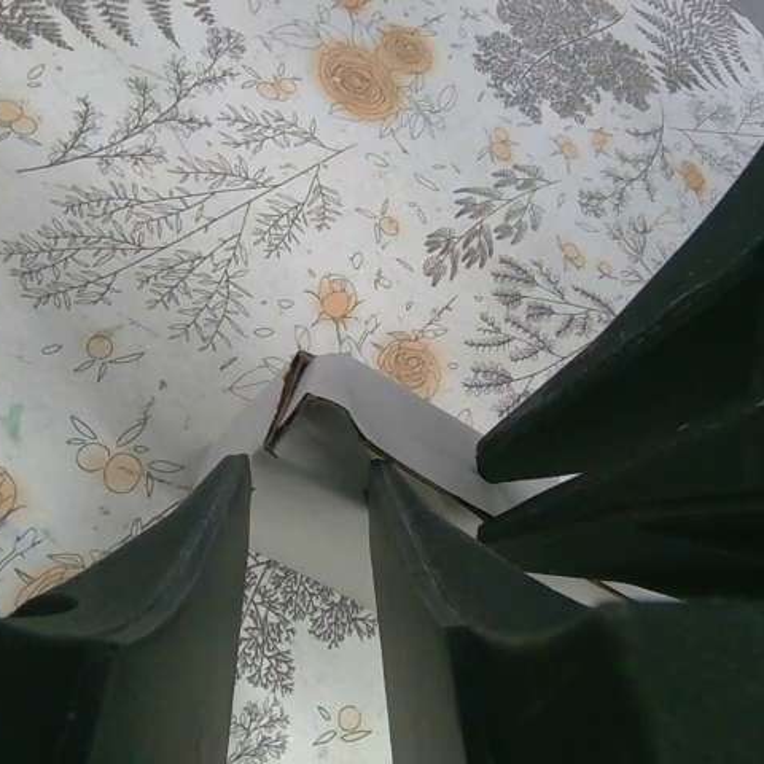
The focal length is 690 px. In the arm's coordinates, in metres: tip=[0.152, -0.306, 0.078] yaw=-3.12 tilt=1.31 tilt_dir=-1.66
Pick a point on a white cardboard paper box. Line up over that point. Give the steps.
White cardboard paper box: pixel (331, 417)
Spot straight below the gripper: (313, 475)
Error right in the image ≈ 0.000 m
Error up in the image ≈ 0.010 m
Image right, in the arm's axes = (cos(yaw), sin(yaw)) = (cos(-3.12), sin(-3.12)) = (-1.000, -0.022)
Image up, in the arm's axes = (-sin(yaw), cos(yaw)) = (0.022, -1.000)
Move = error right × image right + error up × image up = 0.000 × (-1.000, -0.022) + 0.010 × (0.022, -1.000) = (0.000, -0.010) m
Goal = tip + move = (0.152, -0.306) + (0.000, -0.010) = (0.152, -0.316) m
Distance to move = √(0.000² + (-0.010)²) = 0.010 m
Already lined up (within 0.02 m)? 0.010 < 0.02, so yes
